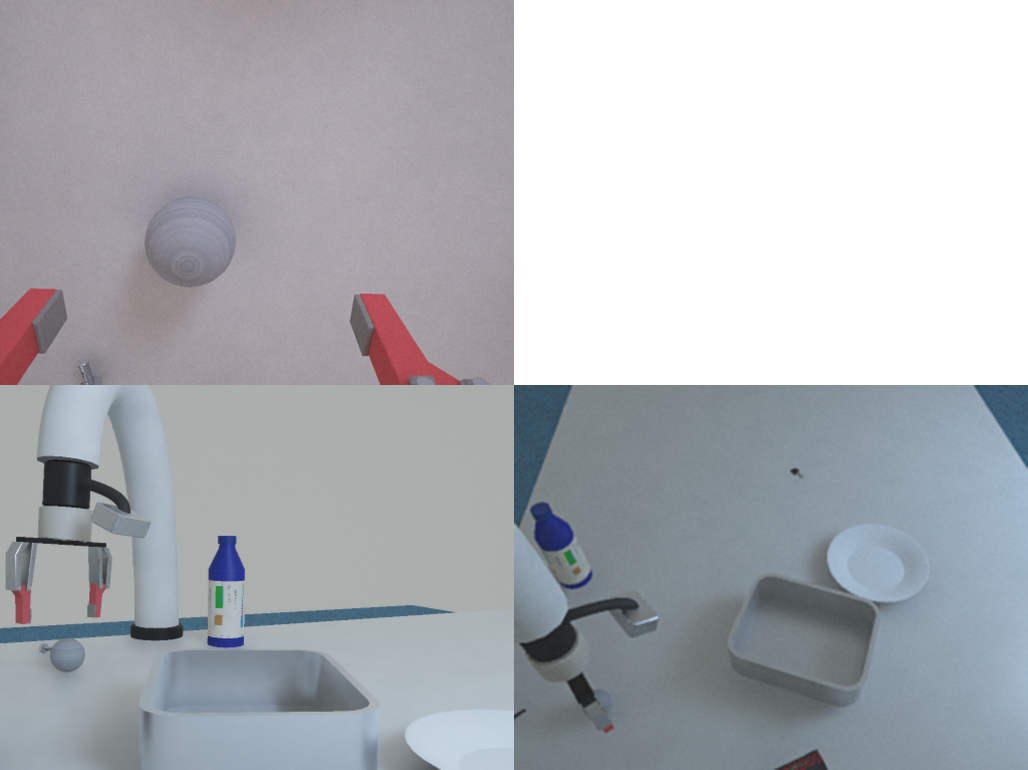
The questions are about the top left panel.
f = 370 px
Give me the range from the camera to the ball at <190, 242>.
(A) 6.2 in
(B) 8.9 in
A
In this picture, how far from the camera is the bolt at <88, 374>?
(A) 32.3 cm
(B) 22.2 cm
B
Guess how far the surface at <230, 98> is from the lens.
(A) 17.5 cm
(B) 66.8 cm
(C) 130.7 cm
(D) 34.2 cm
A
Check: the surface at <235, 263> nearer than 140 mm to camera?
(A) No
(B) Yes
A
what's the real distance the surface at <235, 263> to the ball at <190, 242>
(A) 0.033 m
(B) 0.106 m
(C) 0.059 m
C
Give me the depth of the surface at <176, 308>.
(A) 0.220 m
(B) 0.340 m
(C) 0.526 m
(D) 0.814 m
A
